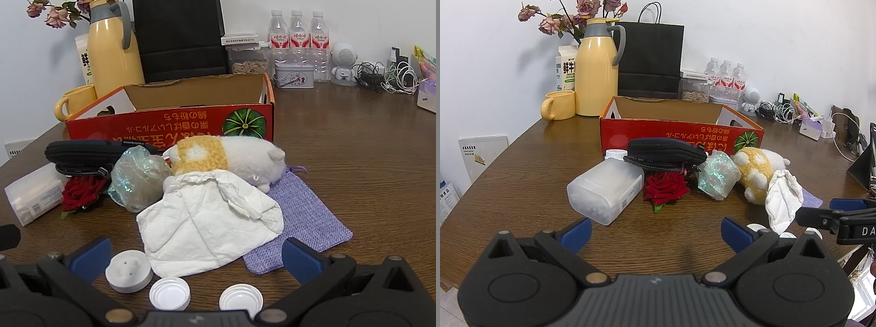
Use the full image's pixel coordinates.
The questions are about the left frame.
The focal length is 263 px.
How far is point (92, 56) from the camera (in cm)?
59.8
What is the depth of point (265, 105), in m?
0.32
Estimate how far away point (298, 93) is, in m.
0.60
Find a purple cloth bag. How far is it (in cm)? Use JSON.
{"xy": [306, 215], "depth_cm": 23.3}
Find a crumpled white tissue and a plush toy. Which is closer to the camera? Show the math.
Crumpled white tissue: pixel (208, 226), depth ≈ 20.4 cm
Plush toy: pixel (225, 157), depth ≈ 25.7 cm
Compare the depths: 20.4 < 25.7
Answer: crumpled white tissue
